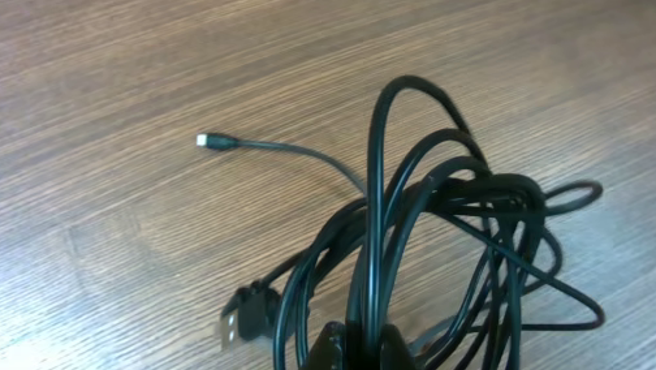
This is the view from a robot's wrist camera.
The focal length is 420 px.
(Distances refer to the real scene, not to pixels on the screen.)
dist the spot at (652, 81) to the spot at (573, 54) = 6.9 centimeters
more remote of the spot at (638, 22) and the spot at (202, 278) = the spot at (638, 22)
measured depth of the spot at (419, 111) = 29.6 centimeters
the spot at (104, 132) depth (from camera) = 27.9 centimeters
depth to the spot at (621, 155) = 29.5 centimeters
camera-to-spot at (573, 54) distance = 32.0 centimeters
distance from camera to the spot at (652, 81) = 31.7 centimeters
